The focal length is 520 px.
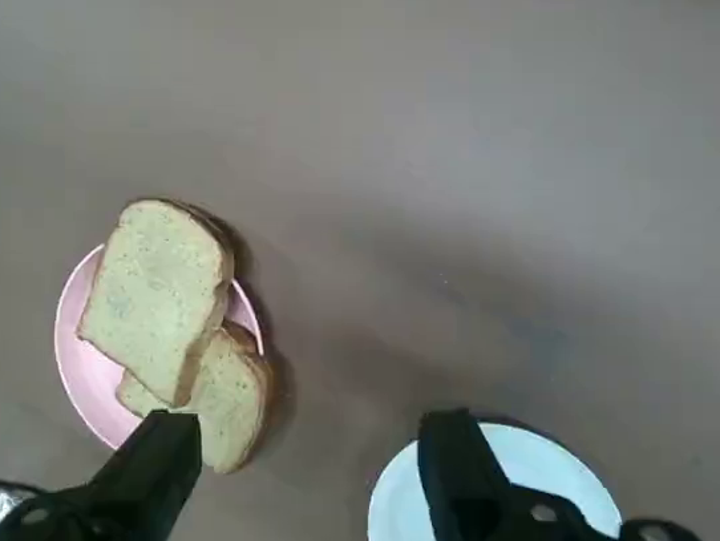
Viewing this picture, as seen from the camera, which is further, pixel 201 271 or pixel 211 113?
pixel 211 113

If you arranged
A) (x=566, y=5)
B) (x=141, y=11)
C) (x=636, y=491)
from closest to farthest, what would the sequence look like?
(x=566, y=5) < (x=636, y=491) < (x=141, y=11)

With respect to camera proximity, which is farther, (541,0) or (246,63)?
(246,63)

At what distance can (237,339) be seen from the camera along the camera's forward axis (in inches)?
15.60

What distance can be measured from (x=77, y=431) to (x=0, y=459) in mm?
105

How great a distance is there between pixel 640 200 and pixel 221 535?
1.443ft

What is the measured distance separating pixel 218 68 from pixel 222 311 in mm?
197

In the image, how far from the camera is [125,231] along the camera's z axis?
39.5 centimetres

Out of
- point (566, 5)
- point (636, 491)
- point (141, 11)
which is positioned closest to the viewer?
point (566, 5)

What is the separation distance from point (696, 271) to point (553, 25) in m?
0.194

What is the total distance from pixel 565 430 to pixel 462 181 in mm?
197

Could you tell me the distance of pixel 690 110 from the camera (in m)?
0.339

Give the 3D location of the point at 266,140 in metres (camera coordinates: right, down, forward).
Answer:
(-0.075, -0.105, 0.408)

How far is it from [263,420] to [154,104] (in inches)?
10.90

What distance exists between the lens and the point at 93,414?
44.5cm

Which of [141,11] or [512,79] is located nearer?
[512,79]

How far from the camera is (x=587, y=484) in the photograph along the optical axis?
36.5 centimetres

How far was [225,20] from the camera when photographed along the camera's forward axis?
15.91 inches

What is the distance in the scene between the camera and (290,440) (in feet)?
1.423

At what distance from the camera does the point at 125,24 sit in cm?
42.4

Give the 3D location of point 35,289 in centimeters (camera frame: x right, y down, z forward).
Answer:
(-30.9, 1.8, 47.7)

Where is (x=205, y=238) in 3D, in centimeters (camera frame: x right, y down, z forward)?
(-11.6, -2.4, 38.0)

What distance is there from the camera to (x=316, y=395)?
42.4 cm
